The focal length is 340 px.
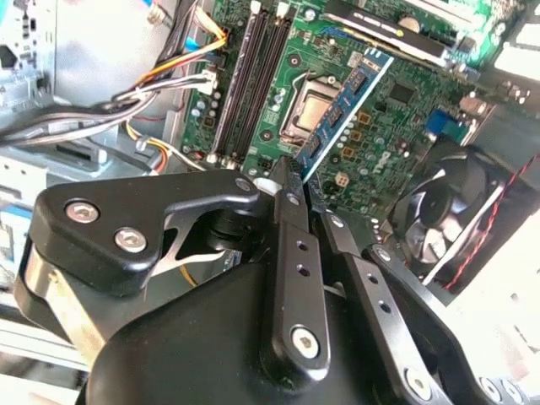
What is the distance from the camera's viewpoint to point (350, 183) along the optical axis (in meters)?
0.362

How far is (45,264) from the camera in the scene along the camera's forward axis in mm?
75

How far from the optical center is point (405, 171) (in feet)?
1.158

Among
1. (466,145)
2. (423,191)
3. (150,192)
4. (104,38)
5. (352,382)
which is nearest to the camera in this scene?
(352,382)

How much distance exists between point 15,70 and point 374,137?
0.338m

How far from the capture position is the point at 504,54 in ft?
0.932

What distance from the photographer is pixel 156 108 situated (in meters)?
0.345

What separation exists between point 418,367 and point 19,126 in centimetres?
27.0

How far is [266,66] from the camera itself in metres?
0.301

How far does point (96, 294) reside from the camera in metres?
0.073

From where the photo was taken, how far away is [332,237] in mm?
116

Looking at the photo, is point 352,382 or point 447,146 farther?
point 447,146

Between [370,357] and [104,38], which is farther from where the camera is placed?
[104,38]

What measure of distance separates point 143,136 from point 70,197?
0.269 meters

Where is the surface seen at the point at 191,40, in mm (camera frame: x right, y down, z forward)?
(-61, -125, 262)

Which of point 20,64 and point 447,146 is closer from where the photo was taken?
point 447,146

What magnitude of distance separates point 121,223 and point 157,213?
10mm

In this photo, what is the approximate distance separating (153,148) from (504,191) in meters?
0.305

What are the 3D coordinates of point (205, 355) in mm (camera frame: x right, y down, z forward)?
(-12, 29, 62)

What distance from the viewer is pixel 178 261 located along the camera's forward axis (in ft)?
0.360

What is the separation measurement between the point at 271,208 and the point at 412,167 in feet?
0.900

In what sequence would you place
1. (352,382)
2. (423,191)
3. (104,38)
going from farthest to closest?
(104,38) > (423,191) > (352,382)

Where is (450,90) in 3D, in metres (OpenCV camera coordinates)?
(0.169, -0.102, 0.309)
